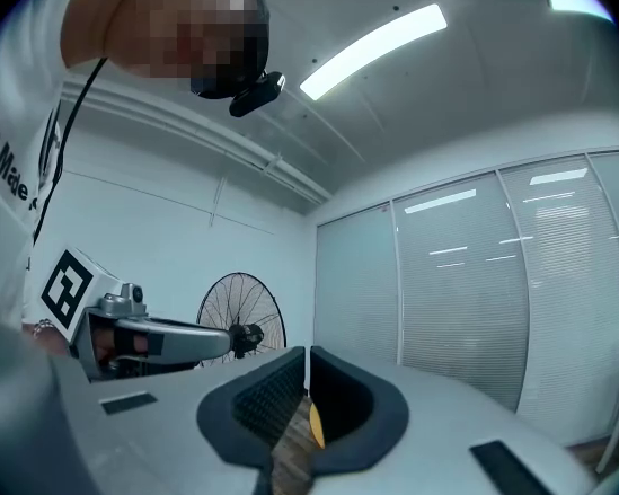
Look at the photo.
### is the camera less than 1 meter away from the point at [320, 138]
Nope

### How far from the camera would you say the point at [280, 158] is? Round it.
1.8 meters

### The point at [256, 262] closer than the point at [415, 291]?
Nope

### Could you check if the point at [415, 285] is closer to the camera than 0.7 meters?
Nope

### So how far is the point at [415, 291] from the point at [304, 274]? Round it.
1.5 meters

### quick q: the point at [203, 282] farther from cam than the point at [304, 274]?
Nope

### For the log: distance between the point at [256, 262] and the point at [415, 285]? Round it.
1.7 meters

